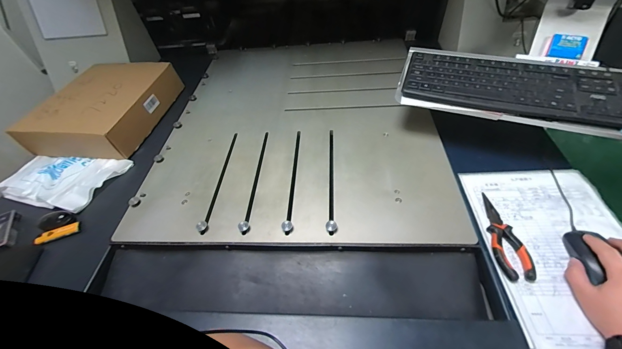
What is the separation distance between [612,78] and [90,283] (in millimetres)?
1015

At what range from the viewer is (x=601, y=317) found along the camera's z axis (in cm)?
34.8

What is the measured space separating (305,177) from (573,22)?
0.635 m

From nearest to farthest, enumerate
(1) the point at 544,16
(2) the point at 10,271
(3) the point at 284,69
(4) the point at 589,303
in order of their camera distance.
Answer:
(4) the point at 589,303 < (2) the point at 10,271 < (1) the point at 544,16 < (3) the point at 284,69

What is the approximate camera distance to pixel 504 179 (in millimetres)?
529

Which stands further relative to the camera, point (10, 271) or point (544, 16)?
point (544, 16)

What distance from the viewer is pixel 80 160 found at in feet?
2.182

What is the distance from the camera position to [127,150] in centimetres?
67.9

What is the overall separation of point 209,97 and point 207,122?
0.116 meters

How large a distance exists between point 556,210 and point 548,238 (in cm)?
6.5

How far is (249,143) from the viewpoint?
25.41 inches

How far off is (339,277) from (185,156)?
0.441 metres

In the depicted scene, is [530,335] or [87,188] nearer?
[530,335]

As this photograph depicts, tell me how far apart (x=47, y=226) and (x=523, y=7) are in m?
1.282

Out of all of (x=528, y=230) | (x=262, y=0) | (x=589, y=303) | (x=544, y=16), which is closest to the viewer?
(x=589, y=303)

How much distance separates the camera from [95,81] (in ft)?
2.442

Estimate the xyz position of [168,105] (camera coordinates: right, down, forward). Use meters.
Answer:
(-0.413, -0.200, 0.791)

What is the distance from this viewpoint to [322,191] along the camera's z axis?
1.747 ft

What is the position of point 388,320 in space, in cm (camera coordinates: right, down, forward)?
(11.3, 21.2, 39.6)

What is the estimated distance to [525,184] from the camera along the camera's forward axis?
1.696 ft

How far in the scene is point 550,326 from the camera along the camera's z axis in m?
0.369

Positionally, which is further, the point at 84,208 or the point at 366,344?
the point at 84,208

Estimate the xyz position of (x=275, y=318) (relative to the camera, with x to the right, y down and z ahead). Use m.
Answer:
(-0.053, 0.217, 0.410)
